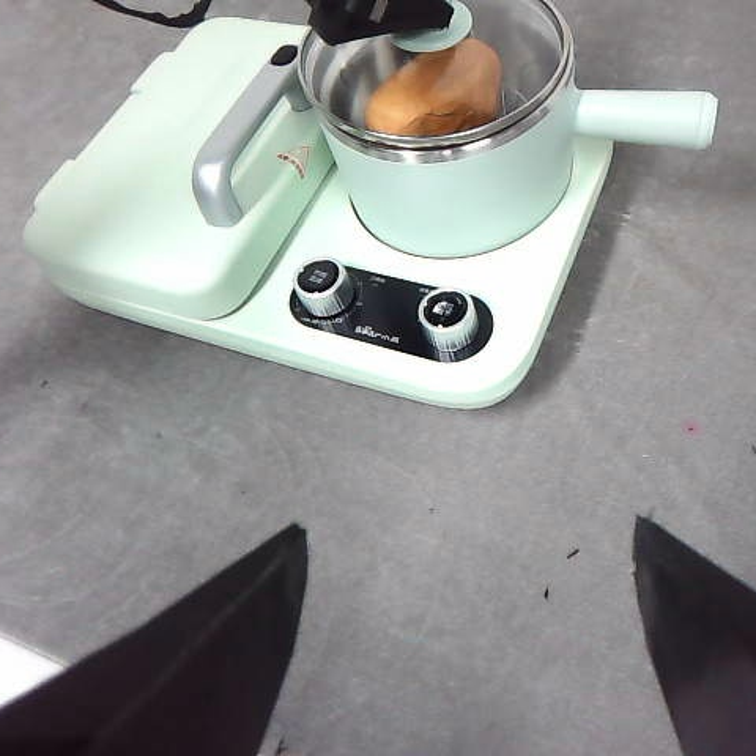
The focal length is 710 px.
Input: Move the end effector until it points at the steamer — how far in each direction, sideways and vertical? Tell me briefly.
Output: About 0.7 cm to the left and 3.1 cm up.
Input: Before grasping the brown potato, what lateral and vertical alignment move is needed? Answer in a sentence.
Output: I'd say 1.5 cm to the left and 7.5 cm up.
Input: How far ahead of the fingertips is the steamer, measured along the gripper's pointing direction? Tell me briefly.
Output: Approximately 30.3 cm.
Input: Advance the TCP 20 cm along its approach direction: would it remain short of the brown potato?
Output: yep
